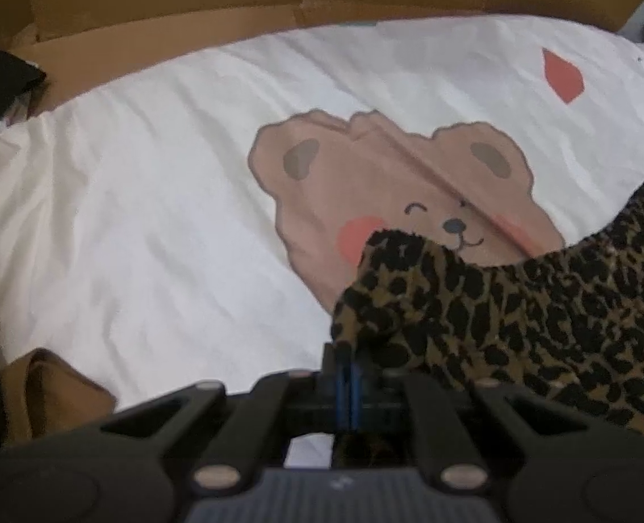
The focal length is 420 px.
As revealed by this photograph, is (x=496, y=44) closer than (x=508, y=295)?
No

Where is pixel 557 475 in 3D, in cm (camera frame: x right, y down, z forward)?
(3.7, 3.5, 5.2)

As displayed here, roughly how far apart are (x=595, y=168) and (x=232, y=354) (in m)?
0.312

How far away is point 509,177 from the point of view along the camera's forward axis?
0.276 meters

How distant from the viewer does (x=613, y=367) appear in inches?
7.61

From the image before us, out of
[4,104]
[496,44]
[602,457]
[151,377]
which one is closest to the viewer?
[602,457]

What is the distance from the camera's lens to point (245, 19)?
35.9cm

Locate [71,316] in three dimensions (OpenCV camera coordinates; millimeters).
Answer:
(-145, 33, 210)

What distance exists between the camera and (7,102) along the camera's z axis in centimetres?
26.8

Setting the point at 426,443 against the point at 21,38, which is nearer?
the point at 426,443

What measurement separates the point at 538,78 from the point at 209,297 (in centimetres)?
34.4

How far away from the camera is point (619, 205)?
276mm

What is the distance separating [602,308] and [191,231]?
25.5cm

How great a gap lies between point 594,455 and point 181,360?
196 millimetres

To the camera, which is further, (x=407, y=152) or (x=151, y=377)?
(x=407, y=152)

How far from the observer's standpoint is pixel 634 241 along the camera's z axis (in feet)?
0.785

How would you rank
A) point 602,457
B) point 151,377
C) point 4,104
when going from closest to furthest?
point 602,457 → point 151,377 → point 4,104

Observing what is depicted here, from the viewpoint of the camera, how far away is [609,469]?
50mm

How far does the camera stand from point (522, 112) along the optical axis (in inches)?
12.13

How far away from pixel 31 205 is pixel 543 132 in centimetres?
39.0

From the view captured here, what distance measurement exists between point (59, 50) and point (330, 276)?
375mm

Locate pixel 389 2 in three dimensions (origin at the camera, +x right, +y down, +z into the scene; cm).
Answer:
(6.9, -27.5, 37.9)

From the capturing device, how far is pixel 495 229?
0.255 meters
